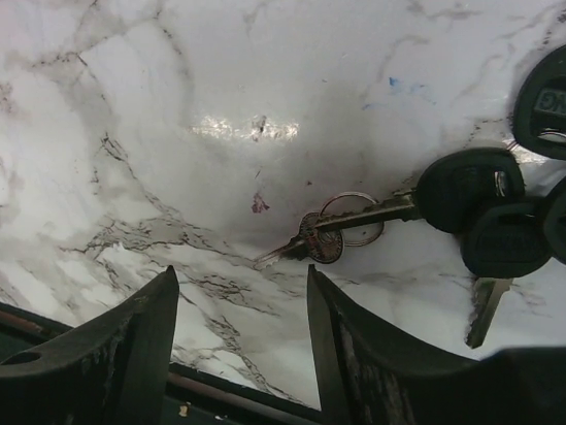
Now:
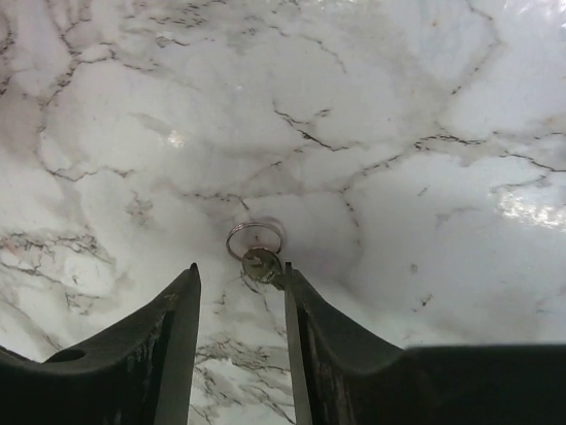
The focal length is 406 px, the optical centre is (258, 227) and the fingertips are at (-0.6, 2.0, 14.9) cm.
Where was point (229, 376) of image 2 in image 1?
[126, 263]
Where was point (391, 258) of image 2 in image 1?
[218, 82]
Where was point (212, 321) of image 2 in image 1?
[94, 203]
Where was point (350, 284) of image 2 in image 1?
[191, 125]
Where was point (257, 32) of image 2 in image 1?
out of view
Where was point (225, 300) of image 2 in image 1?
[98, 177]
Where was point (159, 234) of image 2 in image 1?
[26, 118]
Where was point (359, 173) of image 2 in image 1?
out of view
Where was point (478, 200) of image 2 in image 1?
out of view
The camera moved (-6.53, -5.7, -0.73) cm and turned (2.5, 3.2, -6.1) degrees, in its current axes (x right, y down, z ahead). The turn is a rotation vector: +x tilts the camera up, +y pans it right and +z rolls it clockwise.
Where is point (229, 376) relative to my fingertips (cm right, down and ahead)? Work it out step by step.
Match in image 1: (126, 263)
Lens distortion: small
With the camera's turn undone = (126, 263) rotated by (-2.5, -3.2, 6.1) degrees = (96, 266)
Parallax in x = 96 - 229 = -133 px
Pixels from centre = 96 - 258 = -162 px
Depth = (focal length × move right - pixels from centre × move ahead) / parallax = (406 × (-6.53) - (-162) × (-0.73)) / (-133) = (-2651.18 - 118.26) / (-133) = -2769.44 / (-133) = 20.8 cm
Right of the camera = (x - centre x) × depth / focal length = (229 - 258) × 20.8 / 406 = -1.5 cm
Down from the camera = (y - centre y) × depth / focal length = (376 - 227) × 20.8 / 406 = 7.6 cm
From the fingertips = (right, down, depth) - fingertips = (-1.5, 7.6, 20.8) - (-0.6, 2.0, 14.9) = (-0.9, 5.6, 5.9) cm
Would closing now pinch that exact spot? no
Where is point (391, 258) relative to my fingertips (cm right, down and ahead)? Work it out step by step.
Match in image 1: (218, 82)
Lens distortion: small
With the camera's turn undone = (218, 82) rotated by (-2.5, -3.2, 6.1) degrees = (210, 96)
Parallax in x = 210 - 391 = -181 px
Pixels from centre = 210 - 258 = -48 px
Depth = (focal length × move right - pixels from centre × move ahead) / parallax = (406 × (-6.53) - (-48) × (-0.73)) / (-181) = (-2651.18 - 35.04) / (-181) = -2686.22 / (-181) = 14.8 cm
Right of the camera = (x - centre x) × depth / focal length = (391 - 258) × 14.8 / 406 = 4.8 cm
Down from the camera = (y - centre y) × depth / focal length = (258 - 227) × 14.8 / 406 = 1.1 cm
From the fingertips = (right, down, depth) - fingertips = (4.8, 1.1, 14.8) - (-0.6, 2.0, 14.9) = (5.4, -0.9, -0.1) cm
Would closing now pinch that exact spot? no
